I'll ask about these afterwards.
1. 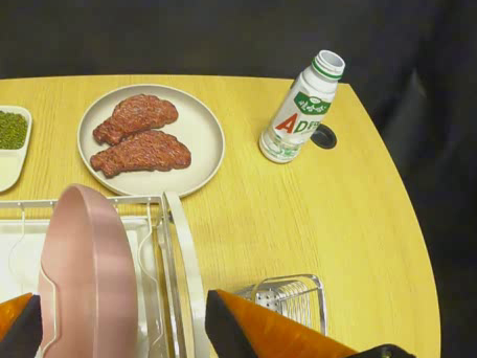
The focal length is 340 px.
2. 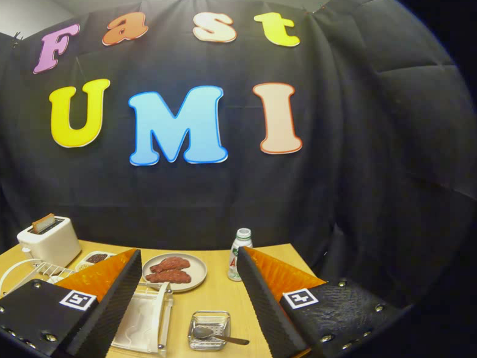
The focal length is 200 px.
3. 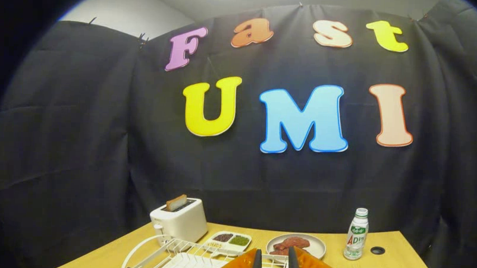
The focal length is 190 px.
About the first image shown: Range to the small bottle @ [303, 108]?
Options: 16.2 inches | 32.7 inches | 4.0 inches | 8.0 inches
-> 16.2 inches
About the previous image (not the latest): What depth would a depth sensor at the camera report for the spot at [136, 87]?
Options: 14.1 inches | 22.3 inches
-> 22.3 inches
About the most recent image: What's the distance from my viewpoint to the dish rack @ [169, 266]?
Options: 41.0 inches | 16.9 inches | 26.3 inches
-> 16.9 inches
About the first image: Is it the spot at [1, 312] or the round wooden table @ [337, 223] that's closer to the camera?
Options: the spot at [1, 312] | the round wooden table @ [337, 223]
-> the spot at [1, 312]
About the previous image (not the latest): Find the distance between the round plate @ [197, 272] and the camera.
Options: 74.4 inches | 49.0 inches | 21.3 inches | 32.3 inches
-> 21.3 inches
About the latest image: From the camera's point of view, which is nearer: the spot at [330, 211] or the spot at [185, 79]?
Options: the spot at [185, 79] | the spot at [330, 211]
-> the spot at [330, 211]
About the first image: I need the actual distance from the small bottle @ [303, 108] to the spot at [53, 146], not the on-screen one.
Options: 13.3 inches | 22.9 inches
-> 13.3 inches
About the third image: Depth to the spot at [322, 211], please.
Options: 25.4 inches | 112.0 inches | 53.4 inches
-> 25.4 inches
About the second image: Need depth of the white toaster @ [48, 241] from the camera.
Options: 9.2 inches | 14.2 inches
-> 14.2 inches
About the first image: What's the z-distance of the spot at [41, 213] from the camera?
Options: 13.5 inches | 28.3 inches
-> 13.5 inches
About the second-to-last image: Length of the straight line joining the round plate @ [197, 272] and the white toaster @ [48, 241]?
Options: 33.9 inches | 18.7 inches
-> 18.7 inches
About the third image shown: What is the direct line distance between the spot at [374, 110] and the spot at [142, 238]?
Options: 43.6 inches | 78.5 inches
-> 43.6 inches
